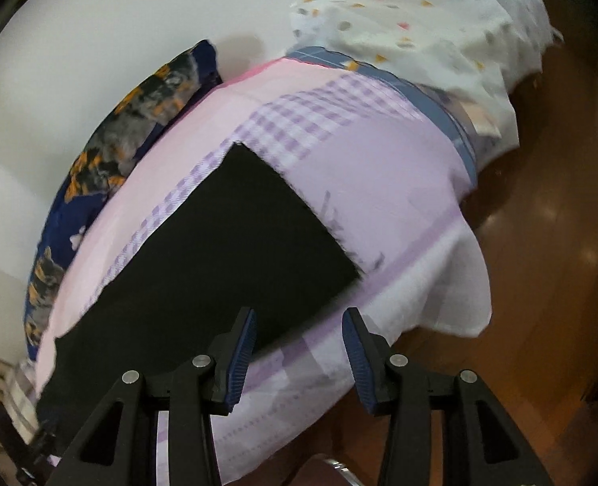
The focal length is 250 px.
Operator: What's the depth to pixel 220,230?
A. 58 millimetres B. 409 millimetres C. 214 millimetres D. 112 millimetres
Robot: C
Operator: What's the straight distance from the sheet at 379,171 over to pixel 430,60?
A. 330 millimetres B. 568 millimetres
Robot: A
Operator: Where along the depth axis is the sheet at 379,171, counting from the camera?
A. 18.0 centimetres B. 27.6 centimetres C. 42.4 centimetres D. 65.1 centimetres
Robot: A
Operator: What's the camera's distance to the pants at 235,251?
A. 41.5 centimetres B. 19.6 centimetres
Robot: B
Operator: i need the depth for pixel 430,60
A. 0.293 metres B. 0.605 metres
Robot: A
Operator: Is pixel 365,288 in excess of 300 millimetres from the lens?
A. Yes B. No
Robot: B
